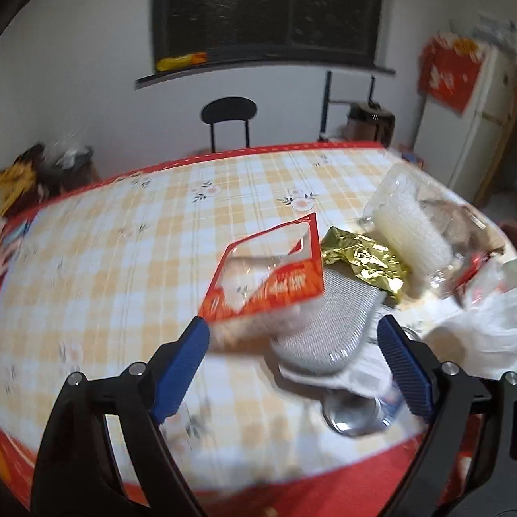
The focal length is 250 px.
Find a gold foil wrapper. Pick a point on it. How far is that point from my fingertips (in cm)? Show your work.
Where the fingertips would meet: pixel (293, 319), depth ≈ 13.1 cm
Gold foil wrapper: pixel (362, 259), depth ≈ 27.9 cm
Forward = object depth - fingertip depth = 27.9 - 13.1 = 14.8 cm
Right of the fingertips ≈ 7.9 cm
Down from the fingertips ≈ -3.0 cm
Total distance = √(forward² + right² + down²) = √(14.8² + 7.9² + (-3.0)²) = 17.0 cm
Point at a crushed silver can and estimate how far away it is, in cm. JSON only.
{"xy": [354, 417], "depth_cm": 19.1}
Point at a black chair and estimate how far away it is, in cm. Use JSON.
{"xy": [228, 115], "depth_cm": 90.4}
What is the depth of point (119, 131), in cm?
90.6
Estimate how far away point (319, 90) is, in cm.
123.1
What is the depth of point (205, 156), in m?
0.544
